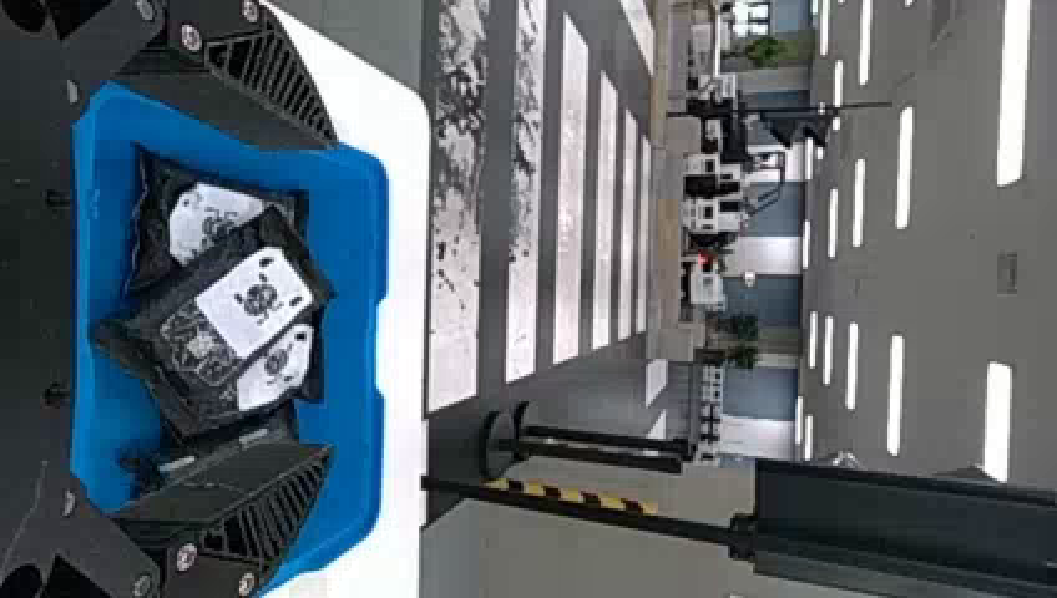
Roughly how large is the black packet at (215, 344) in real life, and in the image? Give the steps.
Real size: about 13.3 cm
Edges: (150, 389), (322, 274)
Size in pixels = sqrt((322 - 150)^2 + (389 - 274)^2) = 207 px
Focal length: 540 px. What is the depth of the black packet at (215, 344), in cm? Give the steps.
Distance from the camera = focal length * real size / size in pixels = 540 * 13.3 / 207 = 34.7 cm
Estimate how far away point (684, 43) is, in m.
7.180
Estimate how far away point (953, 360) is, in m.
4.212
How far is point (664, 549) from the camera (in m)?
2.325
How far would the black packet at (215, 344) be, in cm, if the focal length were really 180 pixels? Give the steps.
Distance from the camera = focal length * real size / size in pixels = 180 * 13.3 / 207 = 11.6 cm
